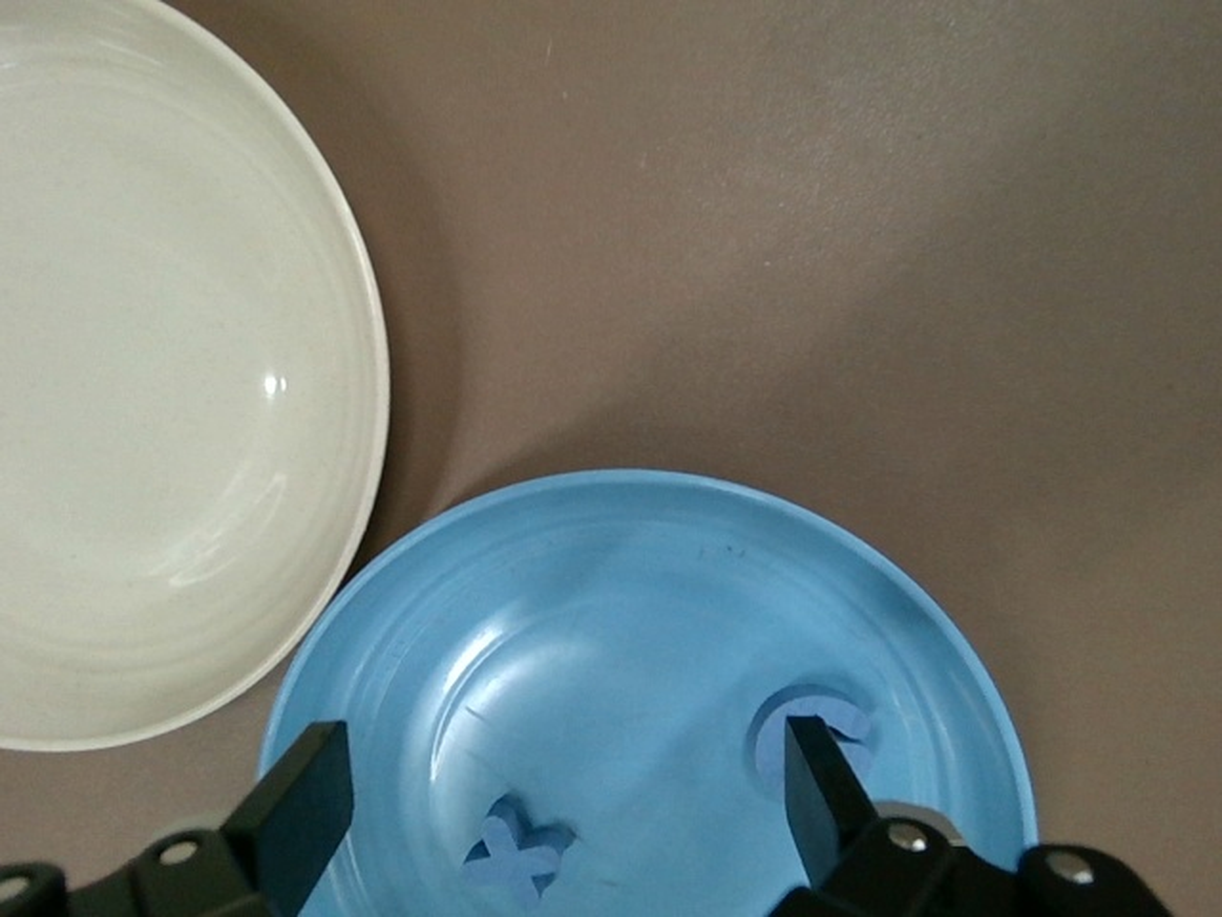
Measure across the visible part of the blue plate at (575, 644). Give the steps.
Physical size ≈ 17.6 cm
Edge pixels: (281, 693), (995, 693)
Apparent size = 995 − 281 = 714 px
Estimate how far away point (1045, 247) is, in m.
0.189
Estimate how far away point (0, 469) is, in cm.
21.5
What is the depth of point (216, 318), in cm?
20.6
